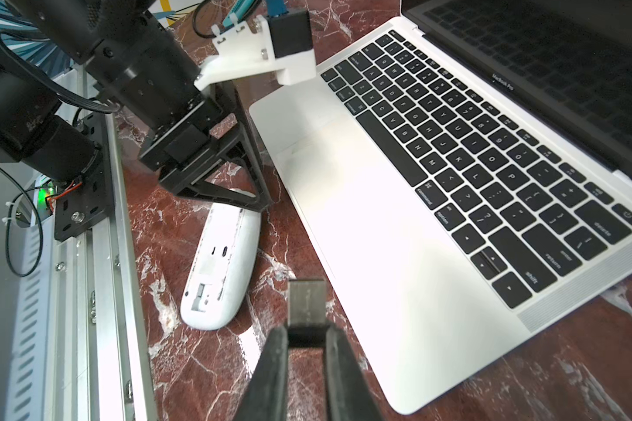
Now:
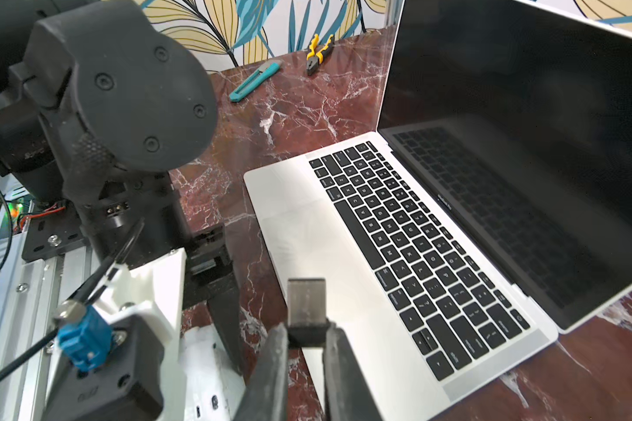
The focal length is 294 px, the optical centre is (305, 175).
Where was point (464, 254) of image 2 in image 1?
[537, 144]
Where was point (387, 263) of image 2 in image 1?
[430, 176]
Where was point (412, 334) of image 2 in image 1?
[470, 256]
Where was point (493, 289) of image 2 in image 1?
[583, 183]
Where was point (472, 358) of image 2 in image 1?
[558, 276]
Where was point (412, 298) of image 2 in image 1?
[467, 213]
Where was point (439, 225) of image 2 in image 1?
[498, 114]
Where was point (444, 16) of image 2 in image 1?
out of view
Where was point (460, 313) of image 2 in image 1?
[536, 221]
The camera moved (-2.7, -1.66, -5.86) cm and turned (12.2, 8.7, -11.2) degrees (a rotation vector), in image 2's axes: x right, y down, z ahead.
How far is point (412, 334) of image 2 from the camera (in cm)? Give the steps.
In image 1: (470, 256)
Lens distortion: small, but non-square pixels can throw off triangulation
Depth by eye ~ 26.1 cm
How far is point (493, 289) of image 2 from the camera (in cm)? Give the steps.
In image 1: (583, 183)
Lens distortion: small, but non-square pixels can throw off triangulation
Depth by eye ~ 28.3 cm
